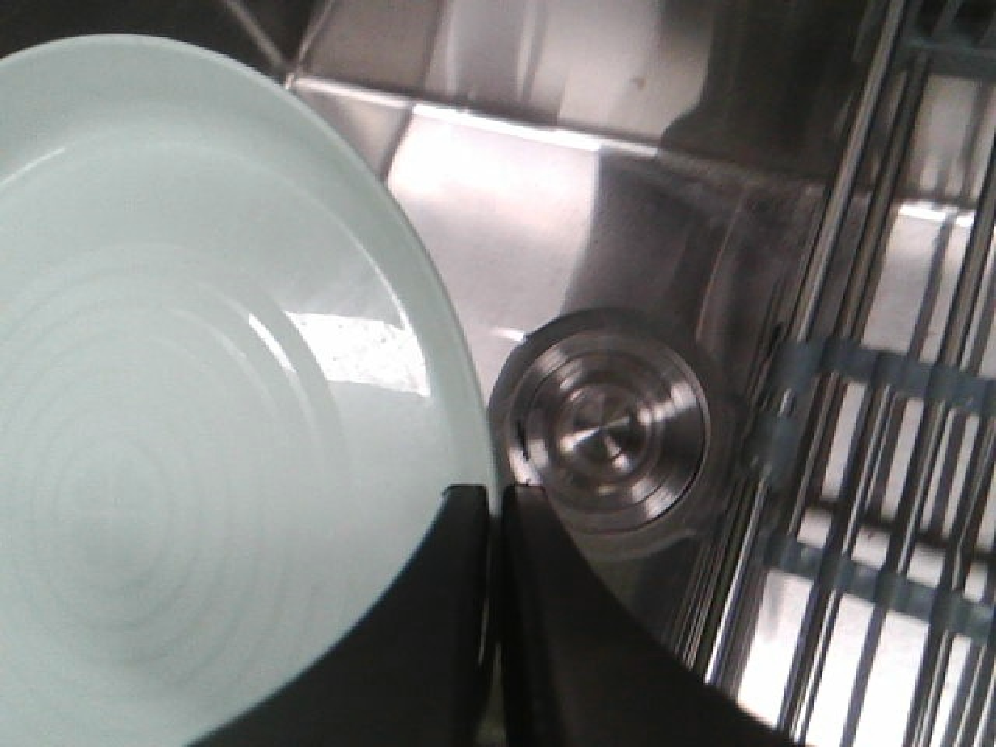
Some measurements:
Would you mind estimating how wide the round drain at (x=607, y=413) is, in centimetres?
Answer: 12.3 centimetres
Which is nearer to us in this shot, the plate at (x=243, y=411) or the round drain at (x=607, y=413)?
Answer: The plate
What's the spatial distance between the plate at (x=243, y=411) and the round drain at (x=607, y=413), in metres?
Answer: 0.301 metres
